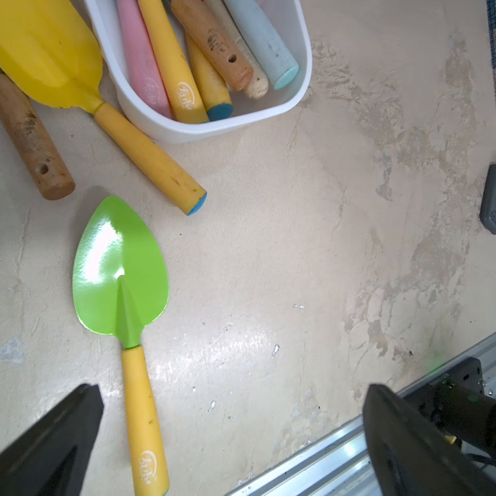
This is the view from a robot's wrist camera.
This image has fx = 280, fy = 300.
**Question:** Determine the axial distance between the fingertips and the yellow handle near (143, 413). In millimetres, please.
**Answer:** 69 millimetres in the pointing direction.

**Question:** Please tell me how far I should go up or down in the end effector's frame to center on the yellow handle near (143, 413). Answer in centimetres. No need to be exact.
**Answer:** The gripper should go 12 centimetres down.

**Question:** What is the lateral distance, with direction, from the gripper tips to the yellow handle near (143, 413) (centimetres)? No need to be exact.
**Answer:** From here, 7 centimetres left.

